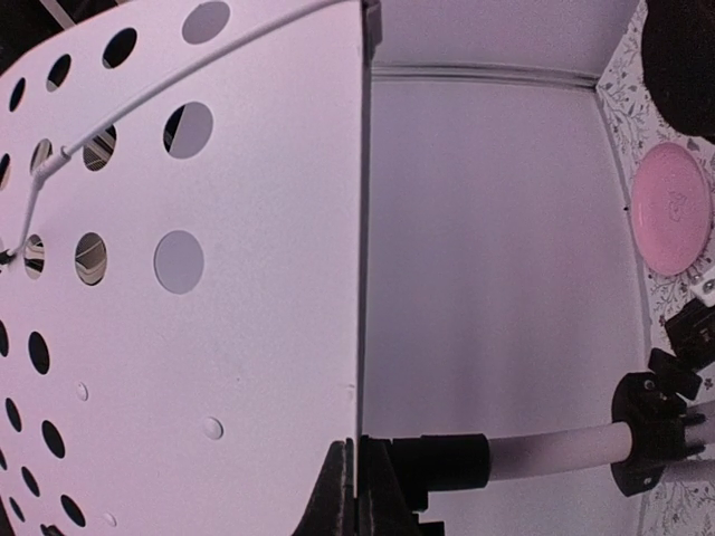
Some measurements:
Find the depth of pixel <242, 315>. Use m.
About 0.109 m
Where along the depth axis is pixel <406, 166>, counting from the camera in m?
About 0.683 m
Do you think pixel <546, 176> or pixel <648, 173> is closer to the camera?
Pixel <648, 173>
